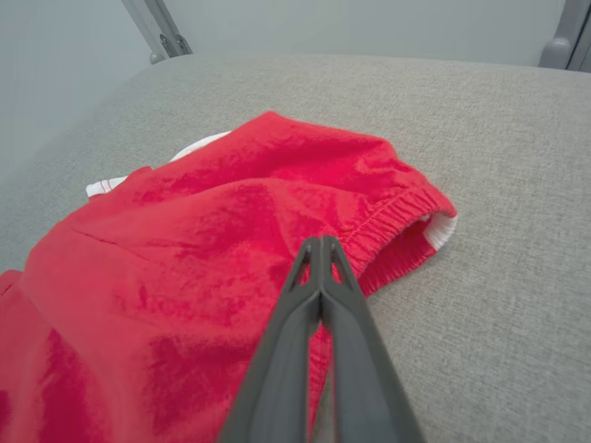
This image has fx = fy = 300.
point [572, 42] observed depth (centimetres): 46.4
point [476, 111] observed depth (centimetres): 22.3
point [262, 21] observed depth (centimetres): 74.8
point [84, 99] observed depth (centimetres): 75.0
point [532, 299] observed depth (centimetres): 13.6
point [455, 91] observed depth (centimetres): 24.5
